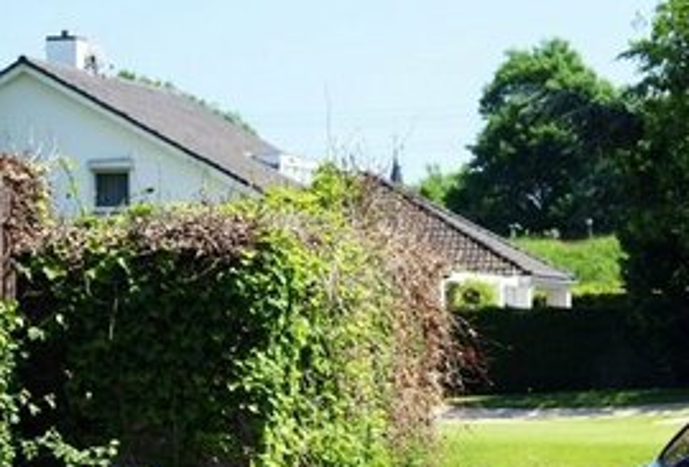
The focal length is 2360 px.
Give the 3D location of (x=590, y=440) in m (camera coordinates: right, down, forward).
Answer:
(3.78, 3.17, 36.07)

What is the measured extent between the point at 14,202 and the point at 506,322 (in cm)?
4574

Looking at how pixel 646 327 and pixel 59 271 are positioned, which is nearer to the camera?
pixel 59 271

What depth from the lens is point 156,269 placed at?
51.7 ft

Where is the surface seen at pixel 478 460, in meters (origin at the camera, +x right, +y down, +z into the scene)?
(1.83, 3.11, 32.27)

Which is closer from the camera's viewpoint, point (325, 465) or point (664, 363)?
point (325, 465)

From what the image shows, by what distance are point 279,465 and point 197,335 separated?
105 centimetres

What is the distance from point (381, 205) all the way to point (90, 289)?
140 inches

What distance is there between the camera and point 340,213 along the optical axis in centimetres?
1809

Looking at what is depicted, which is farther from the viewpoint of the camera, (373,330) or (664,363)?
(664,363)

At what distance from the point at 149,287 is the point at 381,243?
3.00 meters

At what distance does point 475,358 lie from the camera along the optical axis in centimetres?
1980

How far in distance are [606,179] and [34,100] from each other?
706 inches

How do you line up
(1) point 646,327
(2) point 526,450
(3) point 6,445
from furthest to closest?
(1) point 646,327
(2) point 526,450
(3) point 6,445

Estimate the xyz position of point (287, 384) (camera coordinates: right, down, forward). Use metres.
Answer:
(-0.39, 1.01, 15.91)

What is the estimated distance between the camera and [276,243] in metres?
15.8

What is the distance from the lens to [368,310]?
690 inches

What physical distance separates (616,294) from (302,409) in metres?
49.4

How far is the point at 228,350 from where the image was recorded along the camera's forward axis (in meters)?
15.6

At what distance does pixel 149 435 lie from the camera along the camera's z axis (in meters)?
15.9

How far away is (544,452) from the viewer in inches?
1316

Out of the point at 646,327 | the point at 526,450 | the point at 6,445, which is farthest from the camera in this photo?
the point at 646,327

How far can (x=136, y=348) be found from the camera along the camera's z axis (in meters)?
15.8
